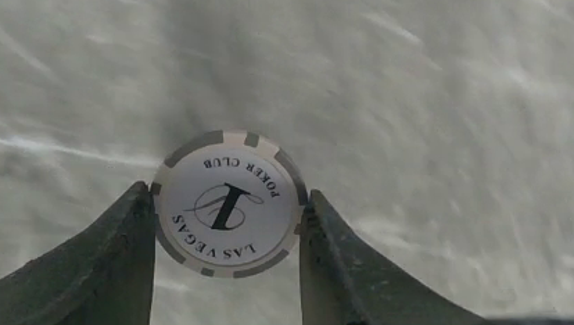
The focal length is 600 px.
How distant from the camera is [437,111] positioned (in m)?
0.20

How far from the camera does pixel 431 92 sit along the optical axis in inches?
7.69

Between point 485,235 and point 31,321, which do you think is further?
point 485,235

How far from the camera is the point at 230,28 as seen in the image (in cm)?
17.0

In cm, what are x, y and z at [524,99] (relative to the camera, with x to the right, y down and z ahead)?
(8.0, -2.2, 20.5)

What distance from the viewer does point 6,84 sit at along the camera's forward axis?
163 millimetres

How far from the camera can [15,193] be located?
0.18 meters

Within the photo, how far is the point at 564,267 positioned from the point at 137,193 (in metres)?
0.19

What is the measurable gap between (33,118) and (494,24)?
0.14 meters

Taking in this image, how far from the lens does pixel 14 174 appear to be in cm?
17.6

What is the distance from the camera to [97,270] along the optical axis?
0.293ft

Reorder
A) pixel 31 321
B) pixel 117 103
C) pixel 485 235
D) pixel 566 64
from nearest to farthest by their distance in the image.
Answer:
1. pixel 31 321
2. pixel 117 103
3. pixel 566 64
4. pixel 485 235

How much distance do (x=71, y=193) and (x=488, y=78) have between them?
0.14 meters

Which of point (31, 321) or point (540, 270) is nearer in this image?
point (31, 321)

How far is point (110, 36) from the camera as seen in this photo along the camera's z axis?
0.16 meters

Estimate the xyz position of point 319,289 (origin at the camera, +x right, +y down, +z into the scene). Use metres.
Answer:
(0.005, 0.021, 0.101)

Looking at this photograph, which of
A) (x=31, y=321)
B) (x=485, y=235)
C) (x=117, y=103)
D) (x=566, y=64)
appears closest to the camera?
(x=31, y=321)

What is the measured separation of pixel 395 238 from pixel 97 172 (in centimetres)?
10.7

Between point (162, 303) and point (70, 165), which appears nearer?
point (70, 165)

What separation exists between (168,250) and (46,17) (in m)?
0.07

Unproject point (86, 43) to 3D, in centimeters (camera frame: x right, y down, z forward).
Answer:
(-5.6, -3.3, 16.3)

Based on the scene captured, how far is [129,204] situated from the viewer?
4.90 inches
